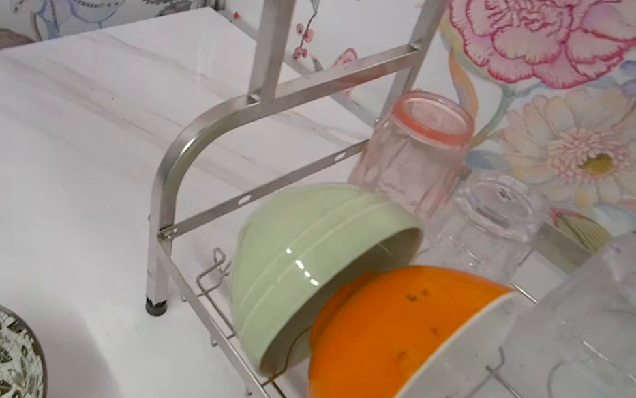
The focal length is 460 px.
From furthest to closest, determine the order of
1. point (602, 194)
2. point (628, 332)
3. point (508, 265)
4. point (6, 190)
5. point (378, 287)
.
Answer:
point (602, 194) > point (6, 190) > point (508, 265) > point (628, 332) > point (378, 287)

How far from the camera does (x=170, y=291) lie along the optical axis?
341 millimetres

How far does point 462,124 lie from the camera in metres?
0.359

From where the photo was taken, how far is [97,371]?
28.3 centimetres

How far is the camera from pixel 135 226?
0.375m

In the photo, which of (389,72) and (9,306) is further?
(389,72)

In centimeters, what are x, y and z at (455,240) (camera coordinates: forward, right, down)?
(32.8, 8.2, 2.5)

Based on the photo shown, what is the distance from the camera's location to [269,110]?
0.283m

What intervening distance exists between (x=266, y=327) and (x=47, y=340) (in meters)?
0.181

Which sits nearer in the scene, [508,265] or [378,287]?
[378,287]

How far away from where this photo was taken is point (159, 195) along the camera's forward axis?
0.851 ft

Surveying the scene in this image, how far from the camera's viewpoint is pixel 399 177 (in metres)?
0.362

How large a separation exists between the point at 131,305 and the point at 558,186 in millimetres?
420

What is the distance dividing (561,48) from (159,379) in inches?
17.37

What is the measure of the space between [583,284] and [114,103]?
438mm

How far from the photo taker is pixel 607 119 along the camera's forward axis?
0.484 m

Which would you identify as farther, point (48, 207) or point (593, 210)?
point (593, 210)

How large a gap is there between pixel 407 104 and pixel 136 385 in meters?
0.267

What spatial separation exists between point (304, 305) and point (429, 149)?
0.169 m

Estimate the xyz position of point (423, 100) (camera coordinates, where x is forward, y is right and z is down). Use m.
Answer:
(0.370, 0.071, -0.067)

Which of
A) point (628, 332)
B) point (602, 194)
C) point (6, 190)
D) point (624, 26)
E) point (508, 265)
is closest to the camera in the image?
point (628, 332)

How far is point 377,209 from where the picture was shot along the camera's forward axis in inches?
9.28

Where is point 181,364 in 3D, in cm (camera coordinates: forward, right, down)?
(30.7, -9.6, 10.9)
